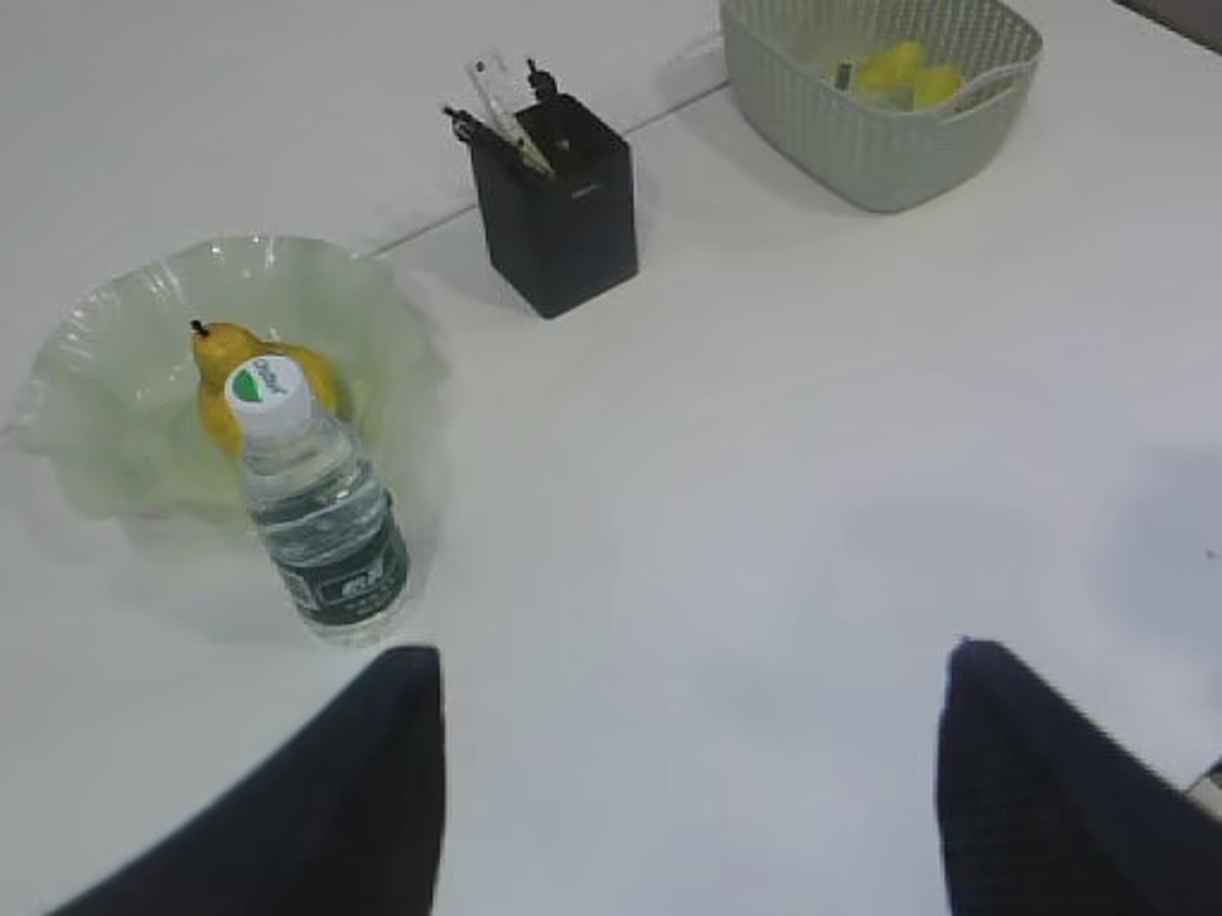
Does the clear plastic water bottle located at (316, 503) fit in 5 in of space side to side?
yes
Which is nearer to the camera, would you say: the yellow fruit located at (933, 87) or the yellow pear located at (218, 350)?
the yellow pear
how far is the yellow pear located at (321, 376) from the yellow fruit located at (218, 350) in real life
approx. 2.3 in
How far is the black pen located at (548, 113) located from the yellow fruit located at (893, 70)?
approx. 11.6 in
